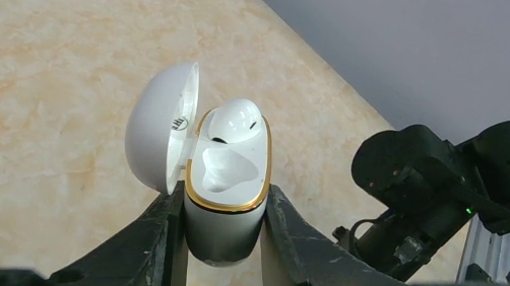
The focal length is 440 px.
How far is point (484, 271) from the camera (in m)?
0.69
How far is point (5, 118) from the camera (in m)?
0.45
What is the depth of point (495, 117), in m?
0.78
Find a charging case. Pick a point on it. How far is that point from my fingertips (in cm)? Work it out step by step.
Where the fingertips would meet: pixel (222, 196), depth ≈ 14.9 cm
Charging case: pixel (172, 151), depth ≈ 11.5 cm
Forward = object depth - fingertip depth = 11.5 - 14.9 = -3.4 cm
Right of the fingertips ≈ -1.3 cm
Down from the fingertips ≈ -1.6 cm
Distance = √(forward² + right² + down²) = √((-3.4)² + (-1.3)² + (-1.6)²) = 4.0 cm
